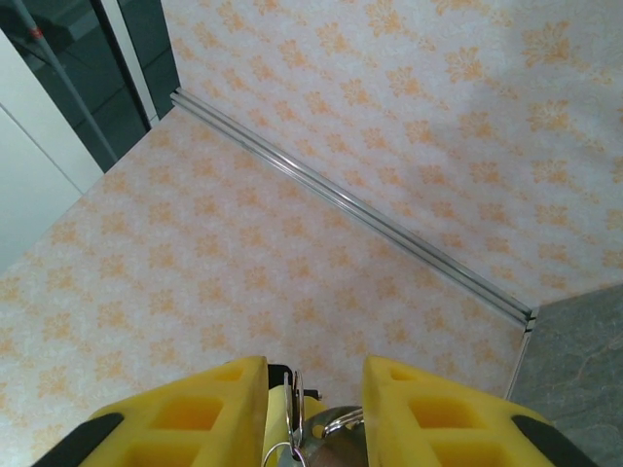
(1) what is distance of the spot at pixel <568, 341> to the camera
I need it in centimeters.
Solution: ~63.7 cm
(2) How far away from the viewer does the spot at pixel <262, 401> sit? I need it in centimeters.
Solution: ~8.6 cm
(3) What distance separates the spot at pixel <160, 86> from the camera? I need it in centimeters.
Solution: ~312.7 cm
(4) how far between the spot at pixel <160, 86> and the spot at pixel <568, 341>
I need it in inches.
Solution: ~130.9 in
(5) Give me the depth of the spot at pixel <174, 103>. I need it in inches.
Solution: ~35.5 in
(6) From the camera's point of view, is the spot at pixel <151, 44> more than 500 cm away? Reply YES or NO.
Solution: NO
